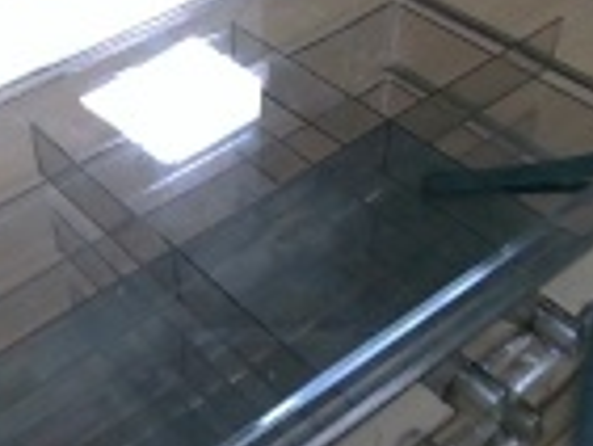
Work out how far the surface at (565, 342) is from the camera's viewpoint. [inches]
8.2
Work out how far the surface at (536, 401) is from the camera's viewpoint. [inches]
9.4
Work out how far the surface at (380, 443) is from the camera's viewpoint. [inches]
7.2
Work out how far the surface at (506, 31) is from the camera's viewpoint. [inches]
12.1
